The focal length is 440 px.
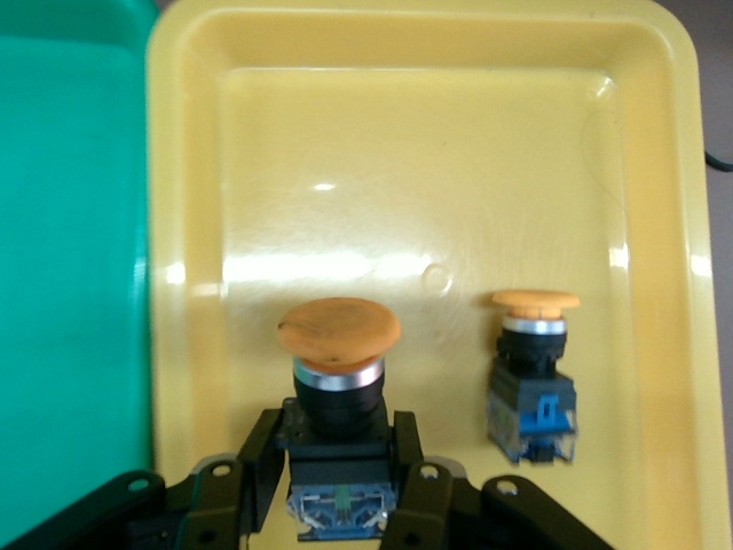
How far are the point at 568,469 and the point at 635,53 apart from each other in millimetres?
223

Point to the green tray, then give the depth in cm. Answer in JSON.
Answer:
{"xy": [69, 287], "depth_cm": 21.5}

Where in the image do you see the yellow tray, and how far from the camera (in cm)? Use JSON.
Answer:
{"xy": [434, 173], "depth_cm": 23.5}

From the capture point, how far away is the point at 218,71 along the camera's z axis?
0.22 m

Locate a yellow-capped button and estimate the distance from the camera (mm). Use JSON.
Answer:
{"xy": [340, 378], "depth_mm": 130}

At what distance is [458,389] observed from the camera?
231 millimetres

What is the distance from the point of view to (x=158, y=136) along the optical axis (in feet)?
0.64

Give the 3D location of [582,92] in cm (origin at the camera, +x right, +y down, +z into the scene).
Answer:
(11.9, -10.3, 24.5)

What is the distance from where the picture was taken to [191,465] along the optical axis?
194 mm

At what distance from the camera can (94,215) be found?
0.22 metres

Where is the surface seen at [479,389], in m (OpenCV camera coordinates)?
(0.058, 0.059, 0.232)

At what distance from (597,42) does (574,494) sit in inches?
9.40

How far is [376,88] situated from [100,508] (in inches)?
8.38

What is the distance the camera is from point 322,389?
0.431ft

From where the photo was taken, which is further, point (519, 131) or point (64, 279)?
point (519, 131)

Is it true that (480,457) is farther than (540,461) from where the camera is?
Yes

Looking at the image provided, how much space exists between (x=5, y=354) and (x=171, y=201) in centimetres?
11.3

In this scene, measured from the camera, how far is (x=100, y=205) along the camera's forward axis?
21.8 centimetres

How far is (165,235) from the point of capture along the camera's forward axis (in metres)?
0.20

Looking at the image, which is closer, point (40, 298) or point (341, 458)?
point (341, 458)
